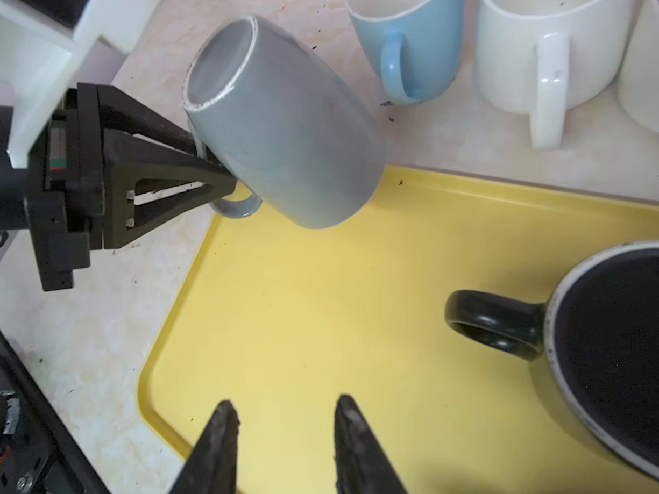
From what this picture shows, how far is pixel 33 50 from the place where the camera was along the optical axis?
4.57 inches

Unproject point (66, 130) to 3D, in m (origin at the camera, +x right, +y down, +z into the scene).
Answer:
(-0.123, -0.050, 0.151)

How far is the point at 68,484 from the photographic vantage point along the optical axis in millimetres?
336

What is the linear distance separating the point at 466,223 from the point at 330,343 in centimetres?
13.4

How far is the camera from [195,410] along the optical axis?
0.32 m

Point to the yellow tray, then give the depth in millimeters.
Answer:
(312,322), 305 millimeters

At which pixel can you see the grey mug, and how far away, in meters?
(285,139), 0.176 meters

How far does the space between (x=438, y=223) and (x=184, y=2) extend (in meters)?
0.60

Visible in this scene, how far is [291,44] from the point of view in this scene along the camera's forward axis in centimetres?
16.6

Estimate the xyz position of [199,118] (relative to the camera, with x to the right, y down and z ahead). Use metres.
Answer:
(-0.064, -0.059, 0.166)

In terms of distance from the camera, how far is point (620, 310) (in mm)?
158

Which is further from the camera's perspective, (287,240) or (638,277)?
(287,240)

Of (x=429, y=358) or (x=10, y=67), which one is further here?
(x=429, y=358)

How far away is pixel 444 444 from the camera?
0.810ft

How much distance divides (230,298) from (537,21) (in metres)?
0.30

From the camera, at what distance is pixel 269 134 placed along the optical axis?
0.17 metres

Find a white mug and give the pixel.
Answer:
(551, 15)

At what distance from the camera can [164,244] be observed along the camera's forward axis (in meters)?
0.40

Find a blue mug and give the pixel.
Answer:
(411, 15)

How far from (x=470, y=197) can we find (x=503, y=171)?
0.100 feet

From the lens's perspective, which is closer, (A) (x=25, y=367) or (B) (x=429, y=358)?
(B) (x=429, y=358)
